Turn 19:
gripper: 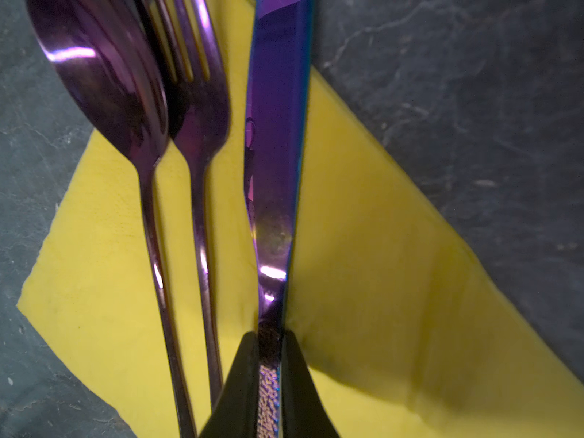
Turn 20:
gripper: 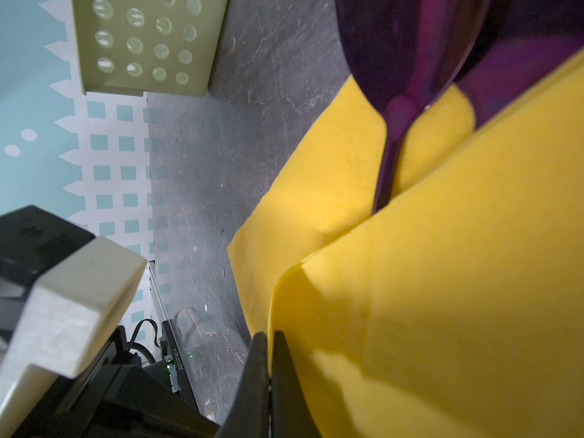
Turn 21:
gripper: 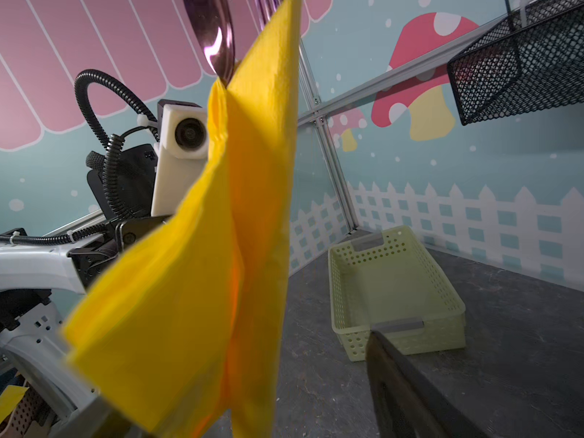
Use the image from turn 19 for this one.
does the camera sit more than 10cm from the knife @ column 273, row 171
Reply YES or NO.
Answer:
NO.
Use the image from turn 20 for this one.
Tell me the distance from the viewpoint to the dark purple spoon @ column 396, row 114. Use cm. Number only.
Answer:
7.4
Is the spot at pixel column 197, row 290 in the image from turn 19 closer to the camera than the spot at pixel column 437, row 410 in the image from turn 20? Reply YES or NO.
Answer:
NO.
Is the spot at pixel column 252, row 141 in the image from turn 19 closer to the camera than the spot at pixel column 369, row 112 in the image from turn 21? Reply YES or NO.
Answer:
YES.
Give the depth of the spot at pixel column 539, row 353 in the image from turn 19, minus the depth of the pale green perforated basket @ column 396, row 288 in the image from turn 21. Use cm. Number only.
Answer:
-51.8
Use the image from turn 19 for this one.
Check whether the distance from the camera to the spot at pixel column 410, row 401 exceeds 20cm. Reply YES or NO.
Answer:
NO.
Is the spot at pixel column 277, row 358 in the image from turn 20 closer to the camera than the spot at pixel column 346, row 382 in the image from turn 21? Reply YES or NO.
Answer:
YES.
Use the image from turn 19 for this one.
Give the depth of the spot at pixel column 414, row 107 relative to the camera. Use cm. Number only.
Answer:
6.6
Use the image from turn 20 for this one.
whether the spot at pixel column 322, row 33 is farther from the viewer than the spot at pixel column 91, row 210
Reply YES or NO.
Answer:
NO.
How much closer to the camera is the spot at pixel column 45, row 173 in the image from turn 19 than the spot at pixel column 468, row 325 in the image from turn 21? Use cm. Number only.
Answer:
36.4
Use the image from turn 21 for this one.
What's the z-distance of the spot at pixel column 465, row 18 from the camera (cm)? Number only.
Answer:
44.2
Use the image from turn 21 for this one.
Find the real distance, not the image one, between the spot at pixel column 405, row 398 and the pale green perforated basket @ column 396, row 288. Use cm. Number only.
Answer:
57.2
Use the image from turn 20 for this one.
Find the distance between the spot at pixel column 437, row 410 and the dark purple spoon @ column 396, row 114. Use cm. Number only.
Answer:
8.0
